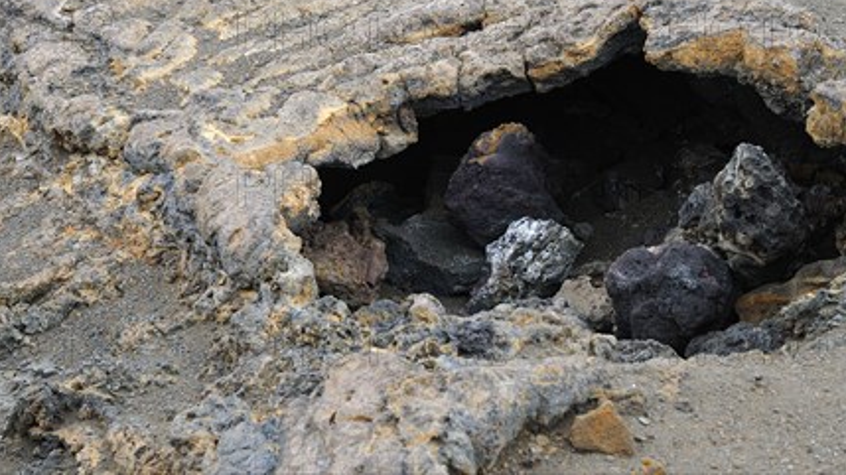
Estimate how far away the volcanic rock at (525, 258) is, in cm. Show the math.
Opposite edges: (469, 311), (582, 243)
True size ≈ 31.0 cm
Size in the image = √((582 − 469)² + (311 − 243)²) = 132 px
Focal length ≈ 1690 px
Depth = focal length × true size / size in the image = 1690 × 31.0 / 132 = 396.9 cm
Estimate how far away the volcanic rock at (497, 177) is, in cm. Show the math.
Opposite edges: (444, 201), (549, 167)
True size ≈ 27.0 cm
Size in the image = √((549 − 444)² + (201 − 167)²) = 110 px
Depth = focal length × true size / size in the image = 1690 × 27.0 / 110 = 414.8 cm
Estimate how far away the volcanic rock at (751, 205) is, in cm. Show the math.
Opposite edges: (694, 187), (782, 274)
True size ≈ 27.2 cm
Size in the image = √((782 − 694)² + (274 − 187)²) = 124 px
Depth = focal length × true size / size in the image = 1690 × 27.2 / 124 = 370.7 cm
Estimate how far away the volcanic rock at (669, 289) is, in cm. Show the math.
Opposite edges: (607, 295), (735, 295)
True size ≈ 27.0 cm
Size in the image = 735 − 607 = 128 px
Depth = focal length × true size / size in the image = 1690 × 27.0 / 128 = 356.5 cm
